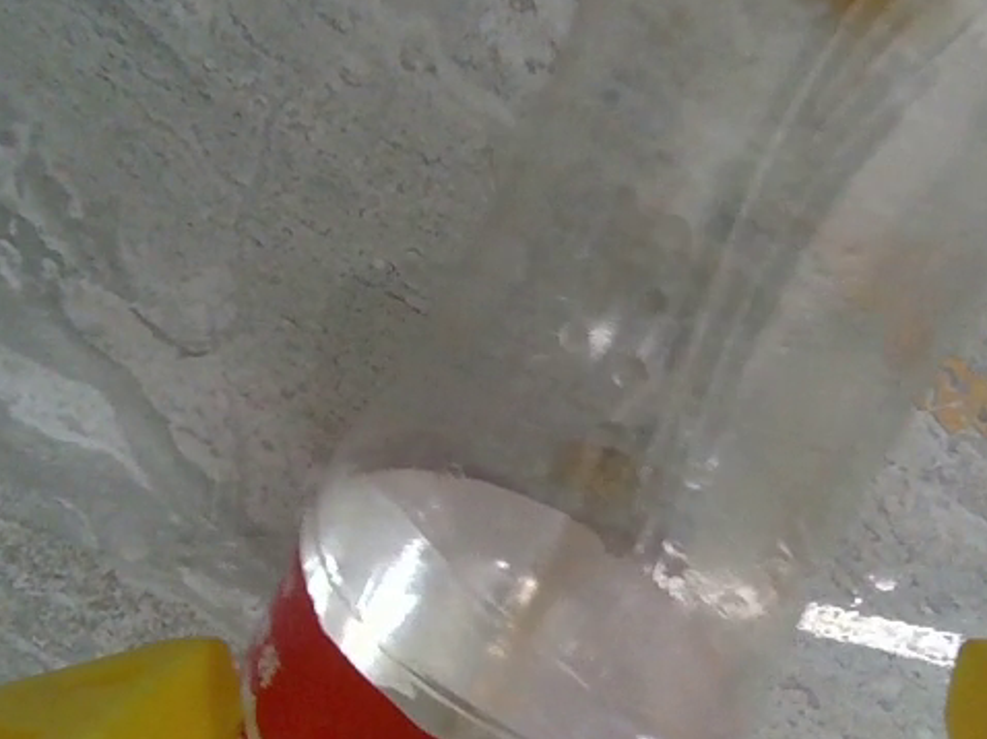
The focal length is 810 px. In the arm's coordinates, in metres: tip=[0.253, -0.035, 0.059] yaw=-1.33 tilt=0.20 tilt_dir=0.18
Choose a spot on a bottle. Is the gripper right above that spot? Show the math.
Bottle: pixel (591, 568)
Going straight down, the gripper lands at: (591, 685)
Offset right in the picture ≈ 0.000 m
Offset up in the picture ≈ -0.005 m, ignoring height (the point only appears above the landing spot because of the viewpoint)
Picture right, in the arm's axes = (cos(yaw), sin(yaw)) = (cos(-1.33), sin(-1.33)) = (0.238, -0.971)
Picture up, in the arm's axes = (-sin(yaw), cos(yaw)) = (0.971, 0.238)
Move = offset right × picture right + offset up × picture up = 0.000 × (0.238, -0.971) + (-0.005) × (0.971, 0.238) = (-0.005, -0.001) m
Goal = tip + move = (0.253, -0.035) + (-0.005, -0.001) = (0.248, -0.036) m
Length of the move = √((-0.005)² + (-0.001)²) = 0.005 m
Lined up (within 0.02 m)? 0.005 < 0.02, so yes
